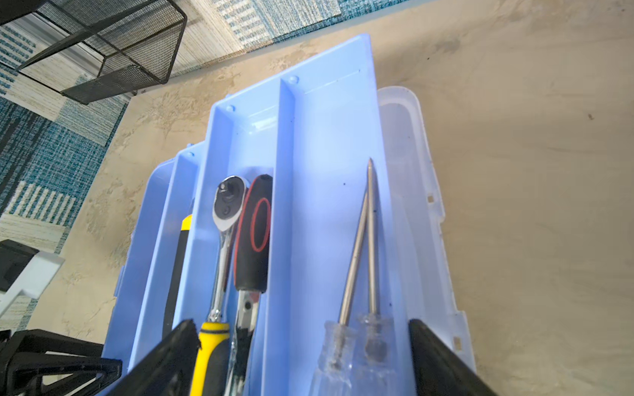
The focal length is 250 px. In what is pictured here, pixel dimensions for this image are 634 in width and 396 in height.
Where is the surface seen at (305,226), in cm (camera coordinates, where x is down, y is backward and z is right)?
(1.7, -16.3, -0.8)

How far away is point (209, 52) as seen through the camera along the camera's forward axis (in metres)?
0.50

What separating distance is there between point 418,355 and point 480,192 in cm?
16.9

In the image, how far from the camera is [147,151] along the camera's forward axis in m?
0.50

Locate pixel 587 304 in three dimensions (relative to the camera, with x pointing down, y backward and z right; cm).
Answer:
(6.1, -17.0, 16.6)

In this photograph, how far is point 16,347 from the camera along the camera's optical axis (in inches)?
7.96

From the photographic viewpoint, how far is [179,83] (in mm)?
537

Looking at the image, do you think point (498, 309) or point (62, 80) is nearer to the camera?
point (498, 309)

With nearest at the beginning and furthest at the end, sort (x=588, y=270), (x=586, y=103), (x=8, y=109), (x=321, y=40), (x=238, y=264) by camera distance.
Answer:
(x=238, y=264) → (x=588, y=270) → (x=586, y=103) → (x=321, y=40) → (x=8, y=109)

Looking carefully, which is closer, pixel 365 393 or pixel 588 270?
pixel 365 393

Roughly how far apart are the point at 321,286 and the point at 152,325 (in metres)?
0.16

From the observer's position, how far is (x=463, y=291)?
19.9cm

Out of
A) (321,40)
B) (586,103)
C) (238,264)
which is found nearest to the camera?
(238,264)

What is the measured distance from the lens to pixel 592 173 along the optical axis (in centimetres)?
18.9

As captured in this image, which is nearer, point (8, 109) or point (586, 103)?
point (586, 103)

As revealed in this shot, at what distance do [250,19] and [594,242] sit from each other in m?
0.49

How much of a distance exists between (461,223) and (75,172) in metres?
0.83

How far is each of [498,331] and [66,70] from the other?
35.88 inches

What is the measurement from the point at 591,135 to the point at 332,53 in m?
0.19

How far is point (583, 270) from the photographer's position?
17.6cm

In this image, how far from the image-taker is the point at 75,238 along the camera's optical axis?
0.52m

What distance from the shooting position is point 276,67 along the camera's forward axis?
1.293 ft

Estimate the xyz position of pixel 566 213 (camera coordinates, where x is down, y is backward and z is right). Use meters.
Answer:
(0.009, -0.188, 0.171)
